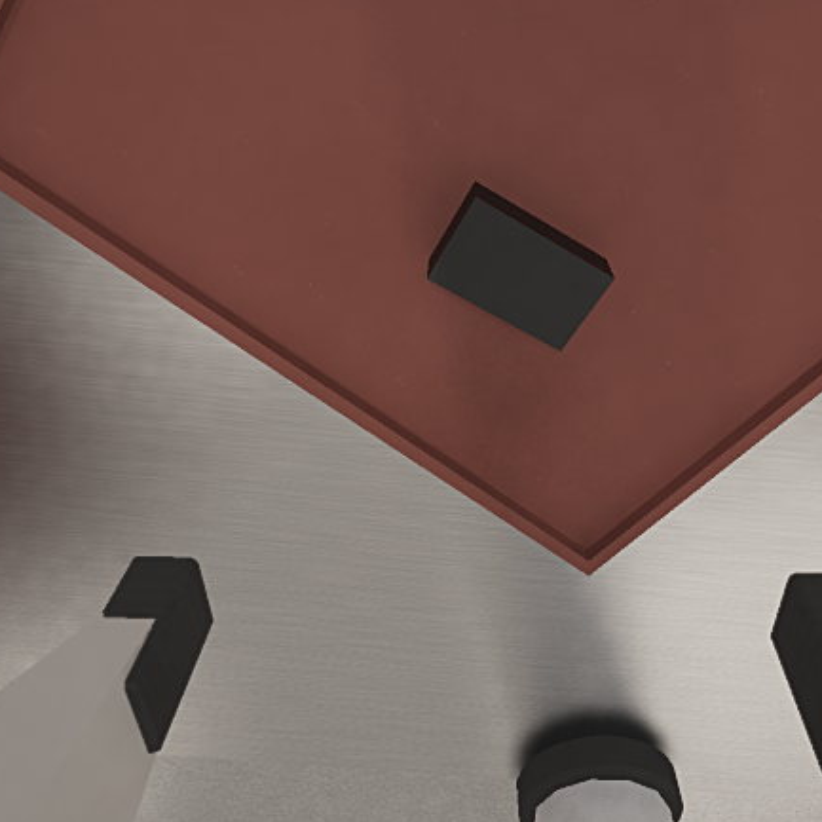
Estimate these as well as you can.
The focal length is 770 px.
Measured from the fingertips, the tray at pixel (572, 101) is 19.1 cm away.
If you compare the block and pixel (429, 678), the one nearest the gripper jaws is the block.
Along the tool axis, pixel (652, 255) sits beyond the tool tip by 19.0 cm.
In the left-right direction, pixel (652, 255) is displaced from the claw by 5.4 cm right.
